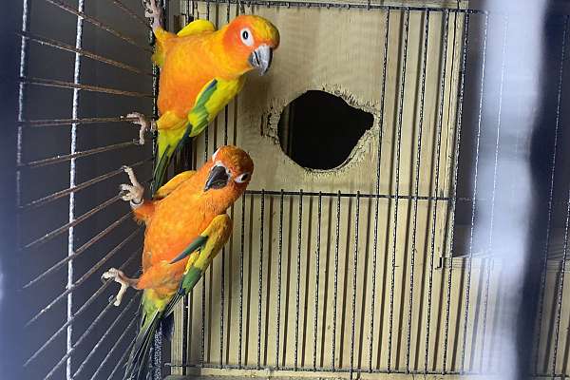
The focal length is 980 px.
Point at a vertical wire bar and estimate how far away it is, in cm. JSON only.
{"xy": [435, 186], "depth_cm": 112.2}
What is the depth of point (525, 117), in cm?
110.3
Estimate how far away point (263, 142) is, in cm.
111.0
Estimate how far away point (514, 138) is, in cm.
110.3
